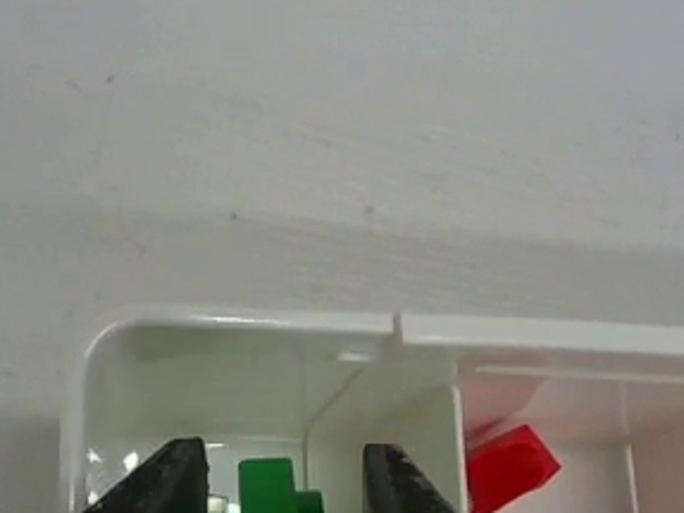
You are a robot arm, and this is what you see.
For this photo, is point column 134, row 511 or point column 258, row 337 closer to the camera? Answer in a sentence.
Answer:
Point column 134, row 511 is nearer.
Can you estimate how far point column 139, row 332 is from point column 311, row 146 in m? No need to be exact. Tell me briefly.
Answer:
Roughly 0.14 meters in a straight line.
Under 0.55 meters from the camera, point column 656, row 418? Answer yes or no.
Answer:
Yes.
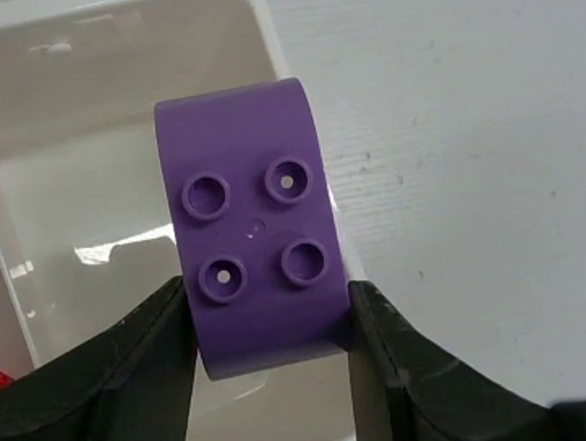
For this photo, is point column 193, row 38 or point column 47, row 232 closer to the camera? Answer in a sentence.
Answer:
Point column 193, row 38 is nearer.
Can you estimate how far point column 54, row 381 is from point column 169, row 266 in m? No need to be exact. Tell me briefly.
Answer:
Roughly 0.17 meters in a straight line.
Under 0.4 meters from the camera, point column 169, row 266? Answer yes or no.
Answer:
Yes.
